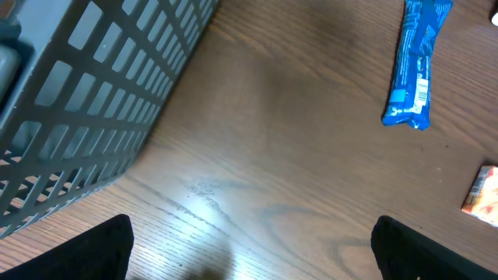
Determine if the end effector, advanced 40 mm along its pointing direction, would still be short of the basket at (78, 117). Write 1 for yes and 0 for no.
1
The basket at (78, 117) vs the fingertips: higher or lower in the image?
The basket at (78, 117) is higher in the image.
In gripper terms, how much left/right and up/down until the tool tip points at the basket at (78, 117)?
The in-plane displacement between the gripper axis and the basket at (78, 117) amounts to 115 mm left and 12 mm up.
